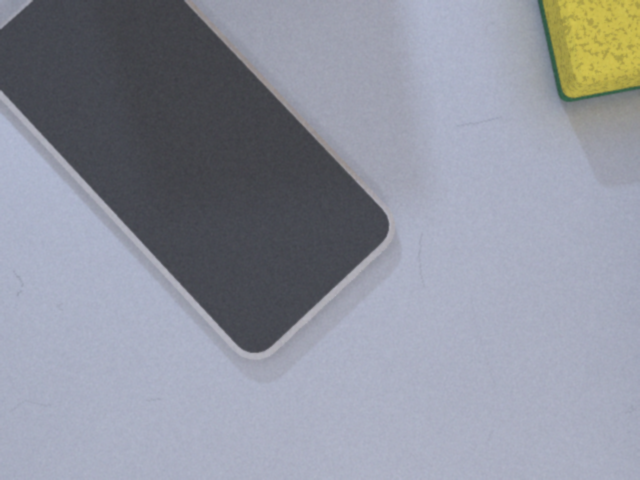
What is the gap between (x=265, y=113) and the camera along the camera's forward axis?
394mm

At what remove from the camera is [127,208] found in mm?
391

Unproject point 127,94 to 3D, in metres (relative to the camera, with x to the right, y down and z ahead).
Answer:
(-0.064, -0.049, 0.395)

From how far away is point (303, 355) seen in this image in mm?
394

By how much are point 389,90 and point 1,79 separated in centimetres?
13.1

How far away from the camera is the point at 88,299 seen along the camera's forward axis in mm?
396

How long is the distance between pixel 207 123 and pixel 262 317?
6.7cm

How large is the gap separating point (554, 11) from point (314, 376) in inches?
5.67

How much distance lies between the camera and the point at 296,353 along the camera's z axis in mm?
394

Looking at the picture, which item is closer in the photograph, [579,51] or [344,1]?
[579,51]

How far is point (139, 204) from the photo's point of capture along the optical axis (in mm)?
391

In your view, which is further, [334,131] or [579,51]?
[334,131]

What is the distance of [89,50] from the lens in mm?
397

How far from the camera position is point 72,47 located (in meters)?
0.397

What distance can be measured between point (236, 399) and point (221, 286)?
0.038 metres

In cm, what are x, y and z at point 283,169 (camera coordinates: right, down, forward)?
(-1.2, -2.3, 39.2)

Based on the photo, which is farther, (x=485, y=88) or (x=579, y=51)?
(x=485, y=88)

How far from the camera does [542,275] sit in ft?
1.303

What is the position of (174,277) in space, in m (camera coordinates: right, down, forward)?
(-0.048, 0.012, 0.388)

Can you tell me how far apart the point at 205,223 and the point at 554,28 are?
0.132m

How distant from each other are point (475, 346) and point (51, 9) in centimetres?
18.2
